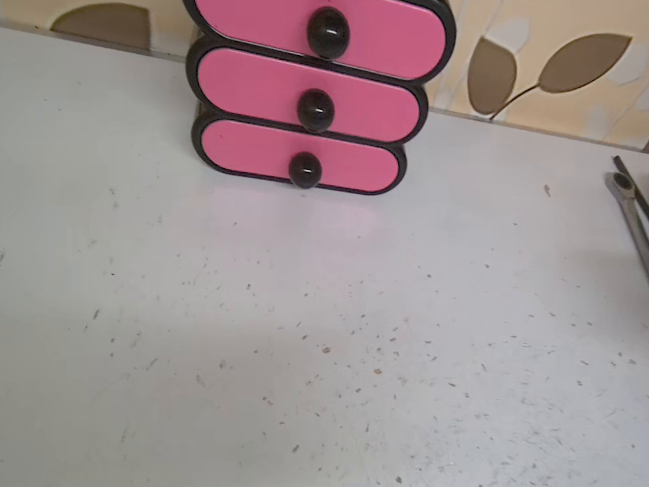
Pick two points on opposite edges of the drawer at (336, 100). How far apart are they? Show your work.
True span ≈ 19.3 cm
Endpoints: (186, 68), (423, 120)
Apparent span = sqrt((423 - 186)^2 + (120 - 68)^2) = 243 px
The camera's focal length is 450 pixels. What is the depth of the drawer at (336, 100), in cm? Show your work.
Distance from the camera = focal length * true span / apparent span = 450 * 19.3 / 243 = 35.7 cm
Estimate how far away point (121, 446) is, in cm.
28.6
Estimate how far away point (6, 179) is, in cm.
35.6
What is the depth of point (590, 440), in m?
0.388
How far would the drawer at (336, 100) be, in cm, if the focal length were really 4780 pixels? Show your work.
Distance from the camera = focal length * true span / apparent span = 4780 * 19.3 / 243 = 379.6 cm
